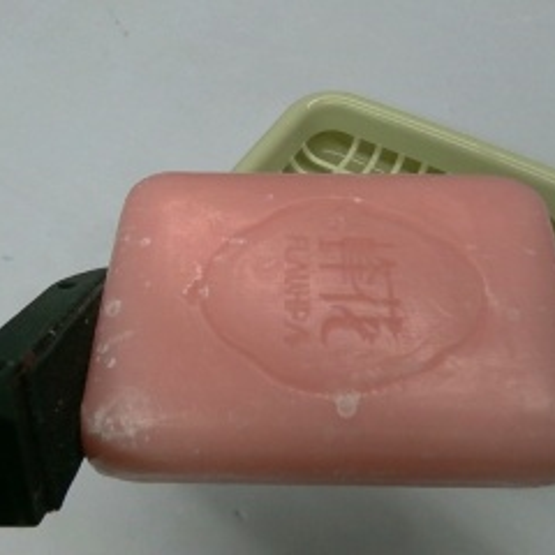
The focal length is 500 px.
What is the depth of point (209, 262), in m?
0.08
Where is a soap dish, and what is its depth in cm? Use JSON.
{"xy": [338, 132], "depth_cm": 20.5}
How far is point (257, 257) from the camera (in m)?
0.08
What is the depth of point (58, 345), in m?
0.07
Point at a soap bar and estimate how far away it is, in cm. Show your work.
Position in the image: (338, 338)
Endpoints: (342, 481), (346, 176)
Size in pixels = √((346 - 342)² + (481 - 176)²) = 305 px
Real size ≈ 4.9 cm
Depth = focal length · real size / size in pixels = 500 · 4.9 / 305 = 8.0 cm
